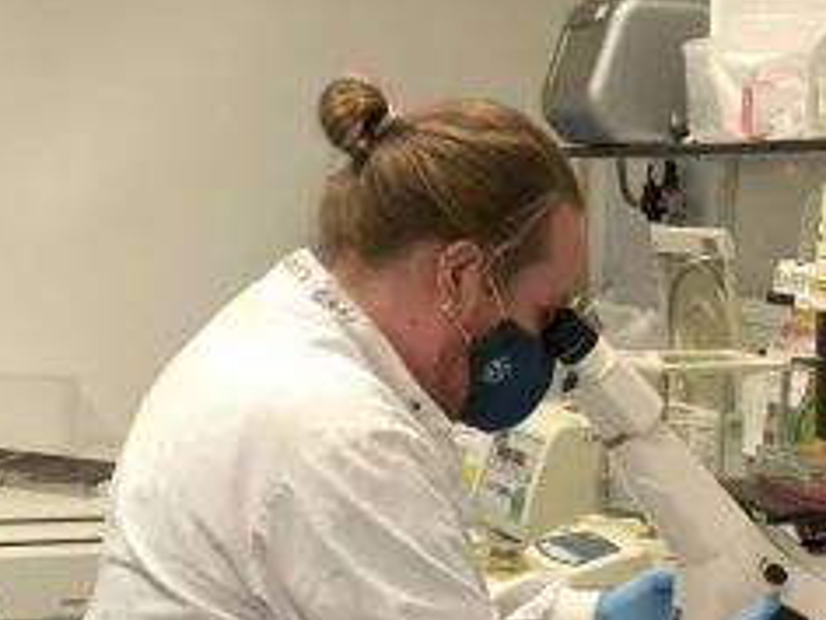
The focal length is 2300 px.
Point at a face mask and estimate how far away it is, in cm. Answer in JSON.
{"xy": [502, 373], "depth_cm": 203.5}
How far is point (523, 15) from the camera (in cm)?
356.0
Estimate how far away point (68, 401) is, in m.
3.414
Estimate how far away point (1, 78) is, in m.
3.303
